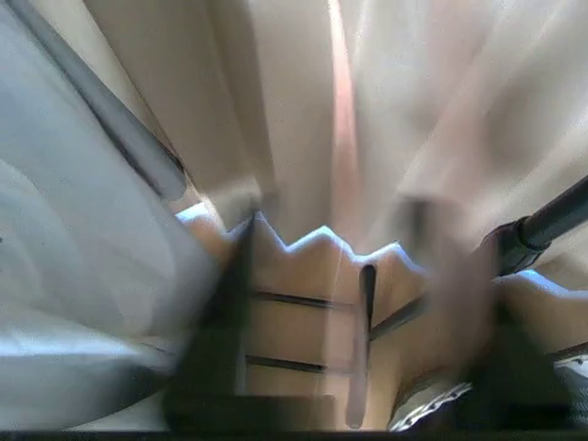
Question: Tell me how far into the scene the spot at pixel (364, 273) sits, measured from the camera. Don't use digits.
Answer: Forty-one inches.

Question: I'd like the distance from the camera to the spot at pixel (534, 246). Don't use digits.
Answer: Ten inches.

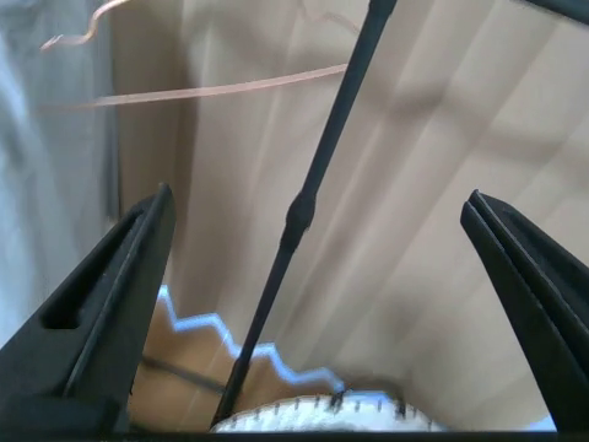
Question: Tell me how far into the scene the spot at pixel (528, 205) sits, measured from the camera. Don't use digits.
Answer: Twenty-seven inches.

Question: I'd like the distance from the camera to the spot at pixel (540, 190). Don't use digits.
Answer: Twenty-six inches.

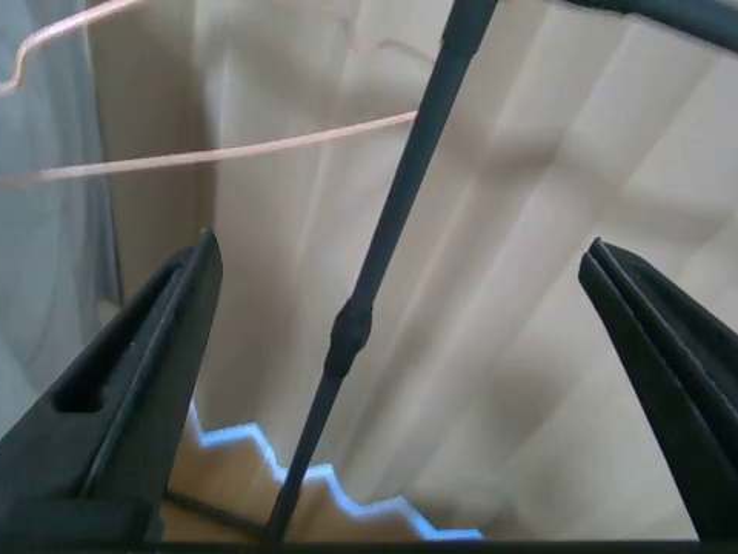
Question: Tell me how far into the scene the spot at pixel (199, 456) sits, measured from the camera. Don't use digits.
Answer: Forty-three inches.

Question: I'd like the distance from the camera to the spot at pixel (595, 79). Don't use digits.
Answer: Eighteen inches.

